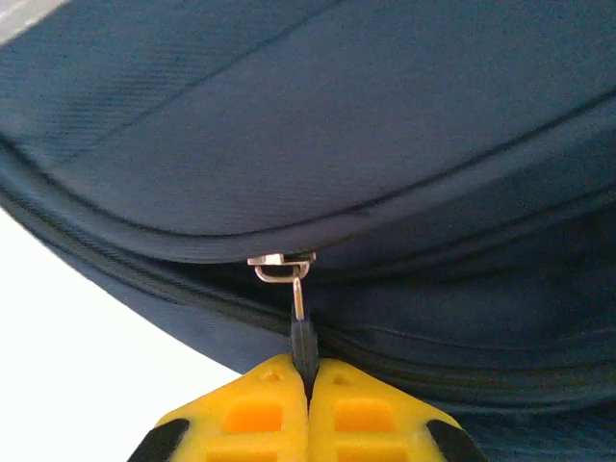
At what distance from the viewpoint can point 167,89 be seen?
7.4 centimetres

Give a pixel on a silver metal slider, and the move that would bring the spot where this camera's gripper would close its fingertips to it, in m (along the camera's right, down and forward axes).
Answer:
(280, 263), offset (-0.008, -0.028, -0.007)

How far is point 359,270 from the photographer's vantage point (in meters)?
0.103

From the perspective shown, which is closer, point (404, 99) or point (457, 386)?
point (404, 99)

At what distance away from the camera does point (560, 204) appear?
0.089 meters

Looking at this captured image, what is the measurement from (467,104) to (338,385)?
0.061 metres

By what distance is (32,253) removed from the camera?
0.161m

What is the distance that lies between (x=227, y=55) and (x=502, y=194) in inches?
2.67

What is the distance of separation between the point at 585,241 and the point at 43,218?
0.139m

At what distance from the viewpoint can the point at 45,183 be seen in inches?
3.50

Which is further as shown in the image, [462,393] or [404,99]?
[462,393]

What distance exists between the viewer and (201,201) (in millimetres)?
85

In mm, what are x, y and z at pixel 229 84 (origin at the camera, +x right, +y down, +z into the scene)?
(-15, -28, 72)

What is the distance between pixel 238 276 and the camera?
0.103 metres

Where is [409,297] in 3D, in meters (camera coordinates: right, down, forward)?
(0.027, 0.018, 0.103)

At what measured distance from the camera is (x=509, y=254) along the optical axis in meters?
0.099

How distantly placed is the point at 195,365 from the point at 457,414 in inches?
4.16
